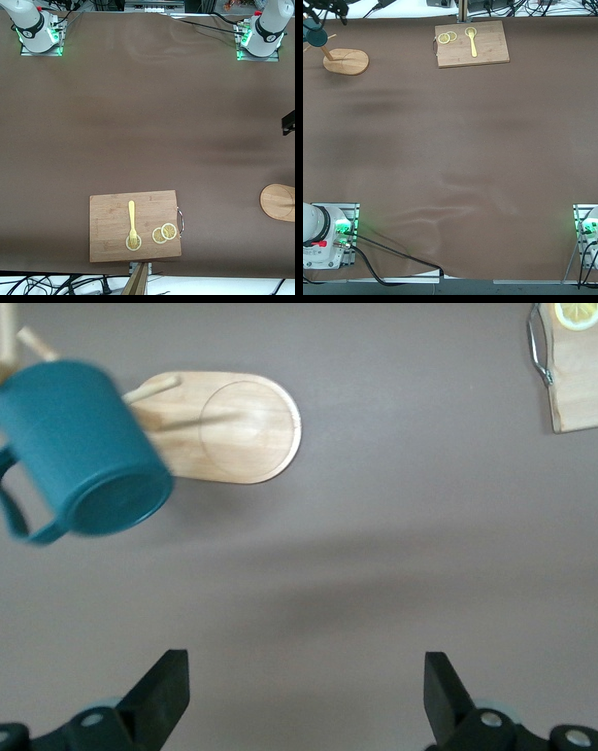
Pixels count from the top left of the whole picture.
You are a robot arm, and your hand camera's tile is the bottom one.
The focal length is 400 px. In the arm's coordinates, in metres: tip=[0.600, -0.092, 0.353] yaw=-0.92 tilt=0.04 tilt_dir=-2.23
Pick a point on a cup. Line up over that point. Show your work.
Cup: at (88, 452)
Spot straight below the gripper: (322, 521)
Offset right in the image ≈ -0.138 m
Offset up in the image ≈ 0.088 m
Image right, in the arm's axes = (cos(yaw), sin(yaw)) = (cos(-0.92), sin(-0.92)) = (0.606, -0.796)
Image up, in the arm's axes = (-sin(yaw), cos(yaw)) = (0.796, 0.606)
Move = offset right × image right + offset up × image up = -0.138 × (0.606, -0.796) + 0.088 × (0.796, 0.606) = (-0.014, 0.163) m
Goal = tip + move = (0.600, -0.092) + (-0.014, 0.163) = (0.586, 0.071) m
Distance to move = √((-0.014)² + 0.163²) = 0.164 m
Lined up already (within 0.02 m)? 0.164 ≥ 0.02, so no
